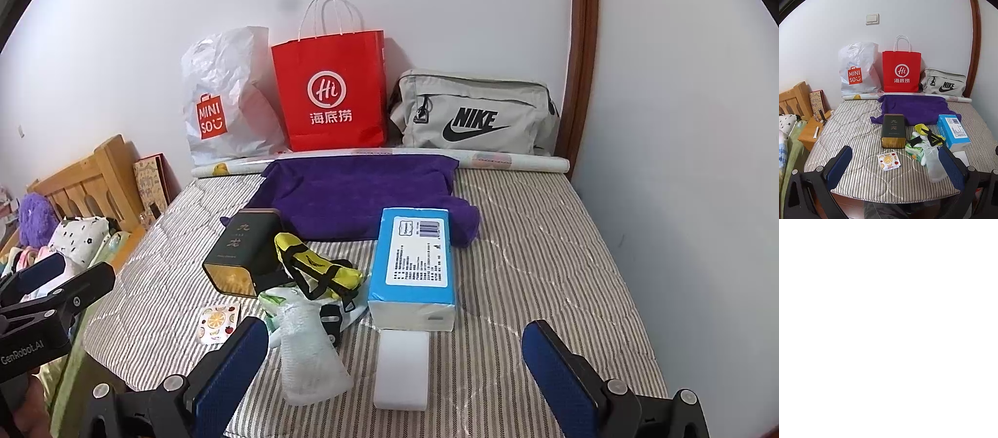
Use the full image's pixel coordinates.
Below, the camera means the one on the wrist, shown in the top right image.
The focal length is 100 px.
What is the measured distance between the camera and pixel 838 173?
72 millimetres

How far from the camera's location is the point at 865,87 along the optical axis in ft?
1.95

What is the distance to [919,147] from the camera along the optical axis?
0.995 feet

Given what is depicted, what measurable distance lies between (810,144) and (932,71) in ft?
3.24

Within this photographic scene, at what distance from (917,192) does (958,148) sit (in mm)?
211

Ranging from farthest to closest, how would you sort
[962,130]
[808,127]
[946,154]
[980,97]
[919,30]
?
1. [808,127]
2. [980,97]
3. [919,30]
4. [962,130]
5. [946,154]

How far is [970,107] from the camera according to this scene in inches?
21.85

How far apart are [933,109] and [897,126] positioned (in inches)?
10.74

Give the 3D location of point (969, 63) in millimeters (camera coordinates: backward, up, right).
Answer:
(-614, 412, 675)

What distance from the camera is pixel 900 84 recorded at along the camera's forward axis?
0.64 metres

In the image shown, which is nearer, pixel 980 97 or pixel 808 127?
pixel 980 97

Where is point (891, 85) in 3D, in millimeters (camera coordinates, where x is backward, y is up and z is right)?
(-651, 150, 14)

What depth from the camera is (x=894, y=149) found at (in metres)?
0.34

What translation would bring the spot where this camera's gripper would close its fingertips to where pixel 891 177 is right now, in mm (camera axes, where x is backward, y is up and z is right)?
(-127, -153, -2)

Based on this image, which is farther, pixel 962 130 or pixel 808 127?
pixel 808 127

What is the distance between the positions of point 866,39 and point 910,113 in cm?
56.2

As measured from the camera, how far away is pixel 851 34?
54.2 cm

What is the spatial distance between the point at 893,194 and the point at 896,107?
40.3 cm

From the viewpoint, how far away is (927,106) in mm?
536

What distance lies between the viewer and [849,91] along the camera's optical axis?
1.993 ft

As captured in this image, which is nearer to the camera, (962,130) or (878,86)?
(962,130)

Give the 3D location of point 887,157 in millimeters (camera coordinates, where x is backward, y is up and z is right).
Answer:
(-310, -153, -5)

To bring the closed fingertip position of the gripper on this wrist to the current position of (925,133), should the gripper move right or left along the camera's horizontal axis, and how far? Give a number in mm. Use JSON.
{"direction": "right", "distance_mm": 100}

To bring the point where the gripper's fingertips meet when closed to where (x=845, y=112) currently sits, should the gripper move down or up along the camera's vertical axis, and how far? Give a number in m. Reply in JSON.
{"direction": "up", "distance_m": 0.034}

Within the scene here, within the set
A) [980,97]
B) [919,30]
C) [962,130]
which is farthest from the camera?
[980,97]

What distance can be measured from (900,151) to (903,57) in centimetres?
49.5

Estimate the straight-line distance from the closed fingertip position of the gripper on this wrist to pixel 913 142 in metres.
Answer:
0.20
